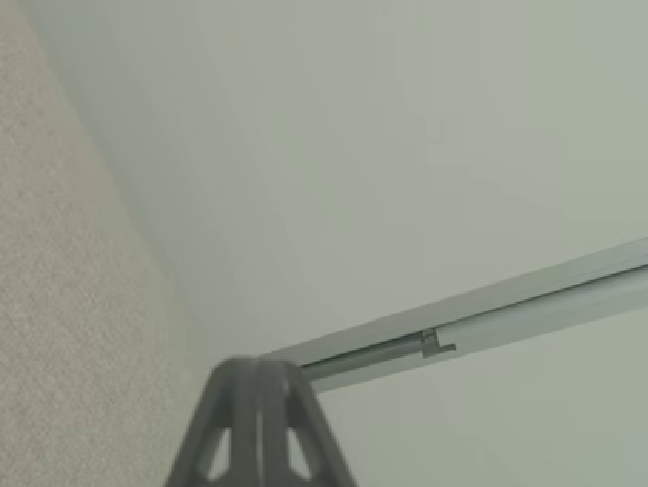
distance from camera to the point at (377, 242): 28.8 inches
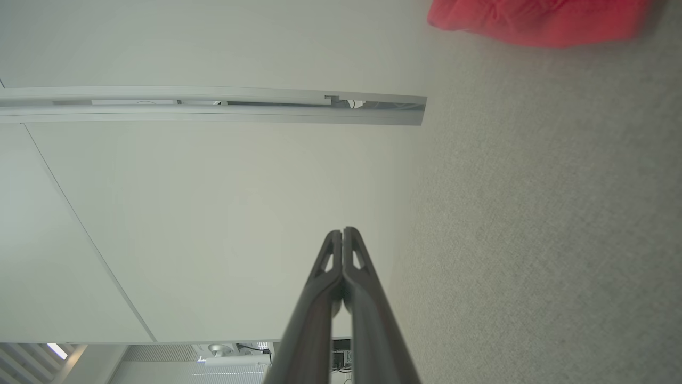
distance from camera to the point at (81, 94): 20.4 inches
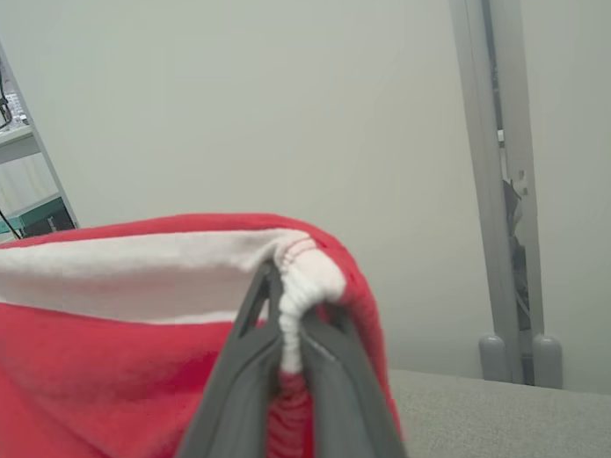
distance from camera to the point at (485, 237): 24.7 inches
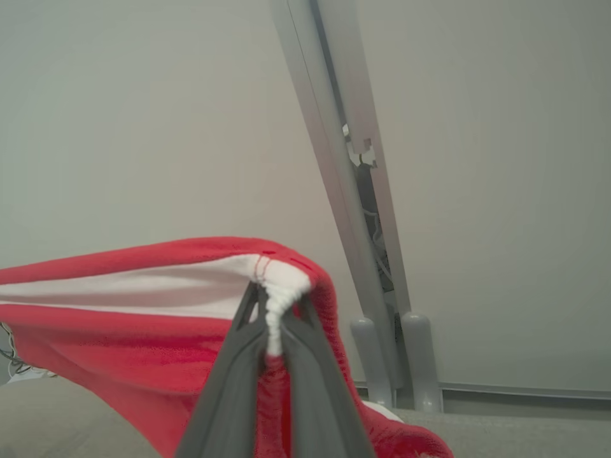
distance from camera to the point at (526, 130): 12.3 inches
